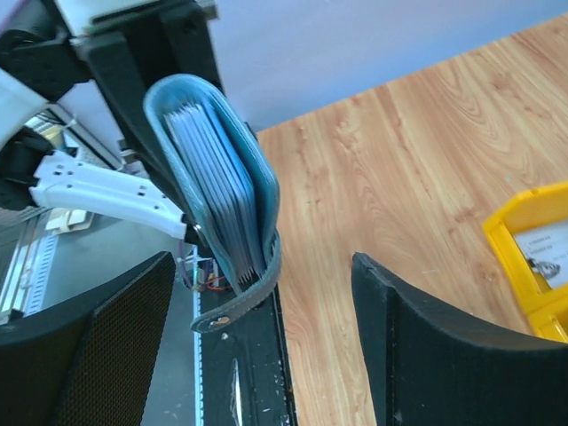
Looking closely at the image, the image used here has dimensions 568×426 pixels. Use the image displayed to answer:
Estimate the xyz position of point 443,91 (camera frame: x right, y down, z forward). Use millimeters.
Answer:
(276, -210, 662)

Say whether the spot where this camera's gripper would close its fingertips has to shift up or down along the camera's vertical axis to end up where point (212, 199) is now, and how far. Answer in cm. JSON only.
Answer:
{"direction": "up", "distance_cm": 2.4}

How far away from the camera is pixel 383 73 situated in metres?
0.746

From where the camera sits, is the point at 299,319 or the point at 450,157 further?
the point at 450,157

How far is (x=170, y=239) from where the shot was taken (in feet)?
2.299

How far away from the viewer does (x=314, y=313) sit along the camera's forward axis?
53.0 centimetres

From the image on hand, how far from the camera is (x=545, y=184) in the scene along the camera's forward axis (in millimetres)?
513

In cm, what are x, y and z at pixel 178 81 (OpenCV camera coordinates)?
(-4.5, -5.7, 16.3)

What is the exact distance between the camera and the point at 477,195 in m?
0.539

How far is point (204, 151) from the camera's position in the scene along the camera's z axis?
0.148 metres

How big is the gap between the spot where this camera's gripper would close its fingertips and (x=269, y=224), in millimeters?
15

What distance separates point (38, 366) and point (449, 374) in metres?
0.068

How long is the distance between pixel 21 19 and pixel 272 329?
441 millimetres

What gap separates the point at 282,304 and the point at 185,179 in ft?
1.432

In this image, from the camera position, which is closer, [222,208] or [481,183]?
[222,208]

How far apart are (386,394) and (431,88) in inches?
26.61

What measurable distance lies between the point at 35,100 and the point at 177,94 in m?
0.242

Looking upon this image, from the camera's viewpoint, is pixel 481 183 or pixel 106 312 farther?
pixel 481 183

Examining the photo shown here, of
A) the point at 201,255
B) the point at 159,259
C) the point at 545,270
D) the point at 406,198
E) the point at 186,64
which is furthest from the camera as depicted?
the point at 201,255

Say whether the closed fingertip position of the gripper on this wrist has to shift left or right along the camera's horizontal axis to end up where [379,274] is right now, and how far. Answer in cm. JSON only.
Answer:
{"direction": "right", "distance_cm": 3.7}

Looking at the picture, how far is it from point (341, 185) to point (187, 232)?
266 mm

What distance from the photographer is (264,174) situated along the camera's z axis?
0.460 ft

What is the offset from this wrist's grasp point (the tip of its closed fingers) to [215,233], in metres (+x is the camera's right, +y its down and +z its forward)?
(-0.019, -0.010, 0.001)

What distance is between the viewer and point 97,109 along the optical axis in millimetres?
722

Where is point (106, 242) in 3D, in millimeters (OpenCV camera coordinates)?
(-355, 60, 758)

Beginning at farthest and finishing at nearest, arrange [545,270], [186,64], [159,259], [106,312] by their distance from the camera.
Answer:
1. [545,270]
2. [186,64]
3. [159,259]
4. [106,312]

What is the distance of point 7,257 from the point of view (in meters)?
2.244
